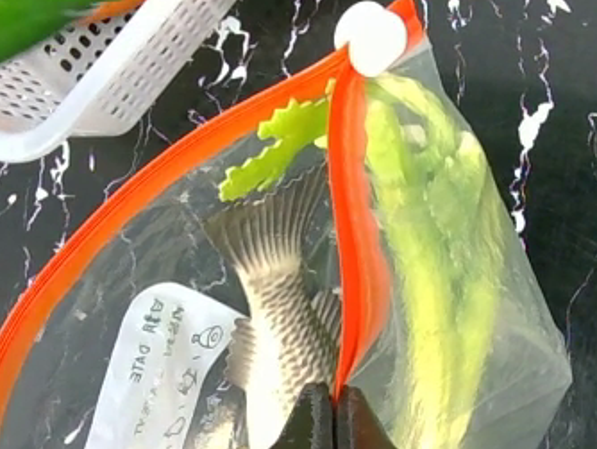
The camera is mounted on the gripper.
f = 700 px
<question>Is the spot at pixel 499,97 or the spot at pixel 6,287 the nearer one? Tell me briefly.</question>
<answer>Looks like the spot at pixel 499,97.</answer>
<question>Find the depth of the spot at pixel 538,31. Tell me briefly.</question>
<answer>0.395 m.</answer>
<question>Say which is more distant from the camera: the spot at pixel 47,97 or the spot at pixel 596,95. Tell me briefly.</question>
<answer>The spot at pixel 47,97 is deeper.</answer>
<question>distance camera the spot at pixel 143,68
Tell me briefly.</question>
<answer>0.383 m.</answer>
